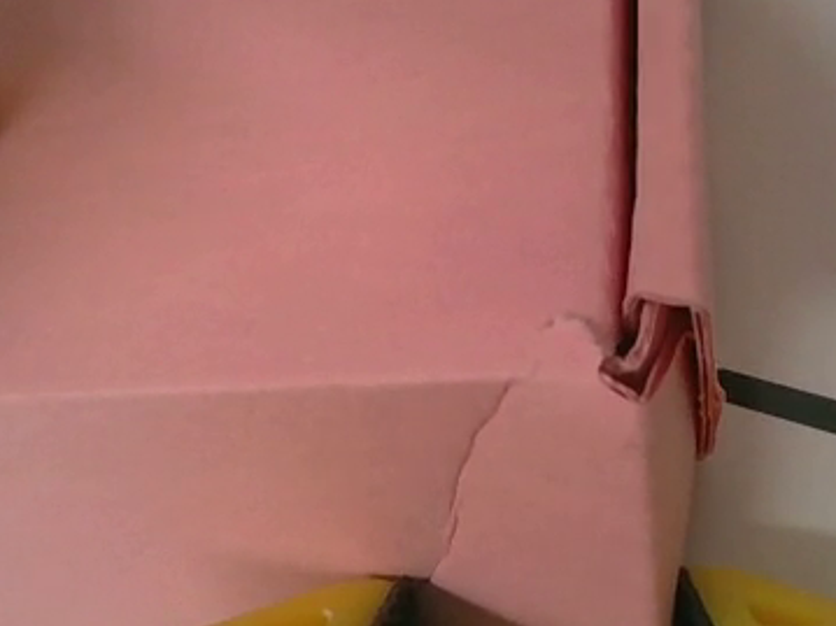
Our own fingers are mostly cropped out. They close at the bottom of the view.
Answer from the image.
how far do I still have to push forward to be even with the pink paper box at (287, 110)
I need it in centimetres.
2.0 cm
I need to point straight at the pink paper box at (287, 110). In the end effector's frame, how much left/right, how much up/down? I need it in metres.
Left 0.024 m and up 0.047 m
